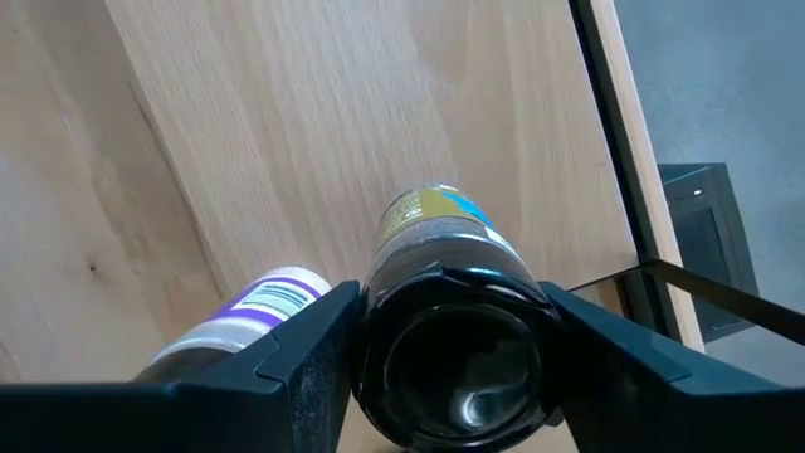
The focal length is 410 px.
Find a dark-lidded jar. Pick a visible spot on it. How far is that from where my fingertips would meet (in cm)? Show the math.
Where the fingertips would meet: at (449, 297), depth ≈ 10.9 cm
Dark-lidded jar: at (443, 316), depth ≈ 8.1 cm
Forward = object depth − fingertip depth = 8.1 − 10.9 = -2.8 cm
Right of the fingertips ≈ -0.4 cm
Down from the fingertips ≈ -0.1 cm
Distance = √(forward² + right² + down²) = √((-2.8)² + (-0.4)² + (-0.1)²) = 2.8 cm
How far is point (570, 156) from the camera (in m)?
0.193
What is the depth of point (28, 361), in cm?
24.8
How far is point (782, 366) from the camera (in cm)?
109.4
